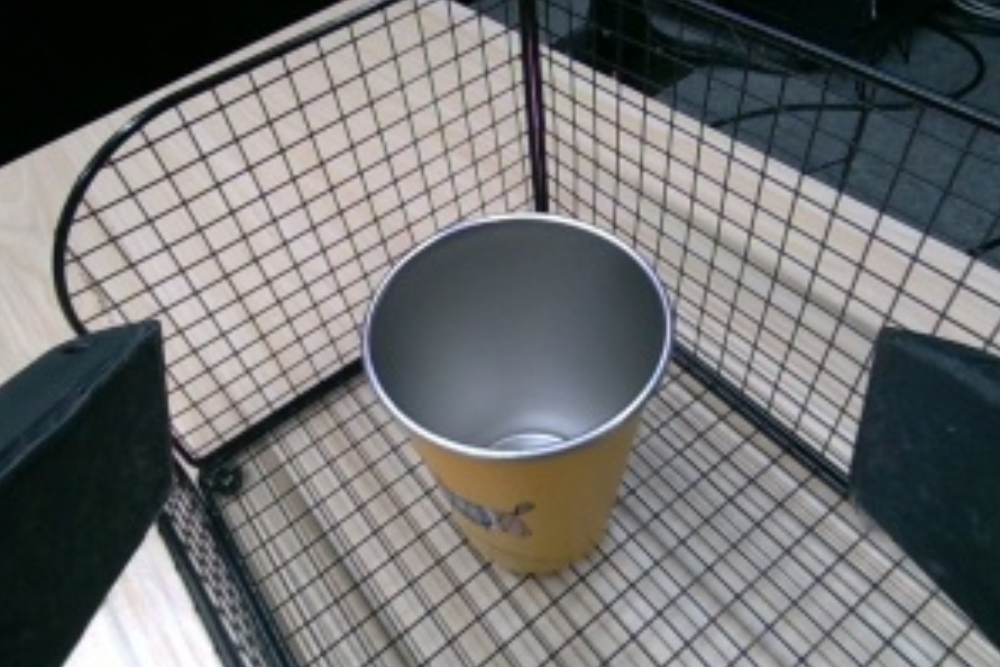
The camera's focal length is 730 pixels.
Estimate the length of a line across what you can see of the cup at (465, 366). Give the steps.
Physical span ≈ 7.8 cm
Edges: (365, 329), (633, 429)
Span in the image = √((633 - 365)² + (429 - 329)²) = 286 px
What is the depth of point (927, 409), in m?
0.08
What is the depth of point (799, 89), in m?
1.43
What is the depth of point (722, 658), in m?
0.24
